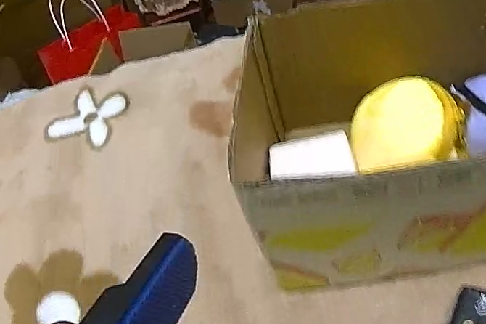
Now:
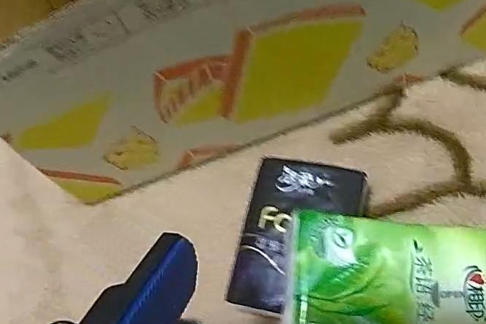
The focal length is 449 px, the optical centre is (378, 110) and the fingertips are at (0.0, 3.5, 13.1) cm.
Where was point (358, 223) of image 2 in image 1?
out of view
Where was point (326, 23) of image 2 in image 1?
out of view
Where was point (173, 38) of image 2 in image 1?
[443, 198]
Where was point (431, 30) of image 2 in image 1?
out of view
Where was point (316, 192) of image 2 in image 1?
out of view
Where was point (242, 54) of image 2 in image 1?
[479, 214]
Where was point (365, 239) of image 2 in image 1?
out of view
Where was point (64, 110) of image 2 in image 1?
[332, 228]
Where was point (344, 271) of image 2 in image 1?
out of view
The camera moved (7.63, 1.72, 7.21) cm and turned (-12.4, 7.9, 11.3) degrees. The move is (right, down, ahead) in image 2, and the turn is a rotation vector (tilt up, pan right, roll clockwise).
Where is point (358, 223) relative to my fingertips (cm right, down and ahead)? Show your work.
In image 1: out of view, so can't triangulate
Estimated depth ~ 14.0 cm
Right of the camera = (x - centre x) * depth / focal length = (358 - 378) * 14.0 / 449 = -0.6 cm
Down from the camera = (y - centre y) * depth / focal length = (223 - 110) * 14.0 / 449 = 3.5 cm
Offset = (right, down, depth) - fingertips = (-0.6, 3.5, 14.0) - (0.0, 3.5, 13.1) = (-0.6, 0.0, 0.9) cm
Between the fingers? maybe
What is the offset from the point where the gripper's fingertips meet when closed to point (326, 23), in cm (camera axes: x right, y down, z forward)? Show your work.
In image 1: out of view, so can't triangulate
Estimated depth ~ 16.7 cm
Right of the camera = (x - centre x) * depth / focal length = (326 - 378) * 16.7 / 449 = -1.9 cm
Down from the camera = (y - centre y) * depth / focal length = (23 - 110) * 16.7 / 449 = -3.2 cm
Offset = (right, down, depth) - fingertips = (-1.9, -3.2, 16.7) - (0.0, 3.5, 13.1) = (-1.9, -6.7, 3.6) cm
Between the fingers? no
